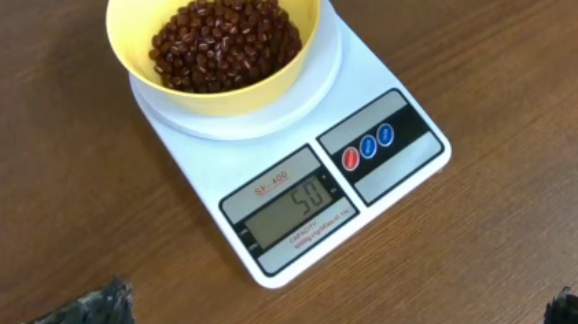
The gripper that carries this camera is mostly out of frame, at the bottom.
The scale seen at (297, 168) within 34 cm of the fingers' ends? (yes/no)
Yes

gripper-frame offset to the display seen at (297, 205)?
Left by 2.9 cm; down by 7.6 cm; forward by 16.4 cm

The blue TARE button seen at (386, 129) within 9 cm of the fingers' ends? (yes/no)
No

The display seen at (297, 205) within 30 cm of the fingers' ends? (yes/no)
Yes

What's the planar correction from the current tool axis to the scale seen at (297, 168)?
Left by 3.0 cm; down by 5.8 cm

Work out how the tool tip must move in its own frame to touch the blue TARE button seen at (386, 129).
Right by 2.8 cm; down by 4.2 cm; forward by 20.5 cm

